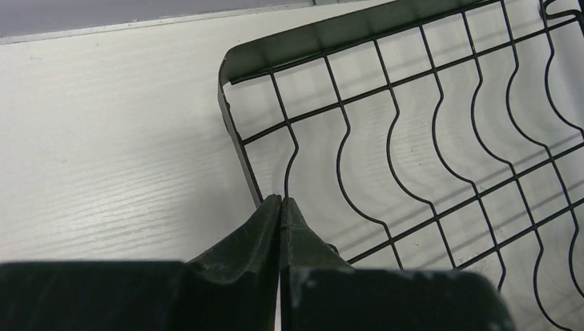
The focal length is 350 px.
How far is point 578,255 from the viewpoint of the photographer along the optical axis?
0.272 m

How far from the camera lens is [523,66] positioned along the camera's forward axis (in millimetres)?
268

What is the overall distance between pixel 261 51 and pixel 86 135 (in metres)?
0.111

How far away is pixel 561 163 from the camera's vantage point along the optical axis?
0.888ft

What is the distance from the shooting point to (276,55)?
0.206 meters

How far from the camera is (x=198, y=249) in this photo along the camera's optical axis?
0.208m

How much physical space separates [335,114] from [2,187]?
0.197m

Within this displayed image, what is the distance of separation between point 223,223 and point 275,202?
91 millimetres

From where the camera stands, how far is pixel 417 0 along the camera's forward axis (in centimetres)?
20.3

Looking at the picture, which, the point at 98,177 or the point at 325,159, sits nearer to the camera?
the point at 98,177

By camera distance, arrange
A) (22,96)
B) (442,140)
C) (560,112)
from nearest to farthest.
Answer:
(22,96)
(442,140)
(560,112)

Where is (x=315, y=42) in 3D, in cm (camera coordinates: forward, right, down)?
(20.9, 1.4, -7.4)

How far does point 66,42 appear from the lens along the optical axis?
19.7 cm

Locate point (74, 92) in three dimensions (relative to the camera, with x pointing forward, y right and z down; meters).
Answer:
(0.196, -0.124, -0.042)

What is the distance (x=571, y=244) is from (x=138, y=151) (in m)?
0.325

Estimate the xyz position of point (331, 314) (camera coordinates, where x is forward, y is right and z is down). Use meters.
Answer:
(0.031, 0.003, 0.013)

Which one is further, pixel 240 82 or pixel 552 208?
pixel 552 208

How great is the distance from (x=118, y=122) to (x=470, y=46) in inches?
9.89

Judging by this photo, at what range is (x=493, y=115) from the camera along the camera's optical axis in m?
0.259

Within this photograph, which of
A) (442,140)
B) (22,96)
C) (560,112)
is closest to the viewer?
(22,96)

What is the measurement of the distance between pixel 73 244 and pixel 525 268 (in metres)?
0.306

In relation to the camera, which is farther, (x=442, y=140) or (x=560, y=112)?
(x=560, y=112)

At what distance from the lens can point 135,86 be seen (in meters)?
0.204
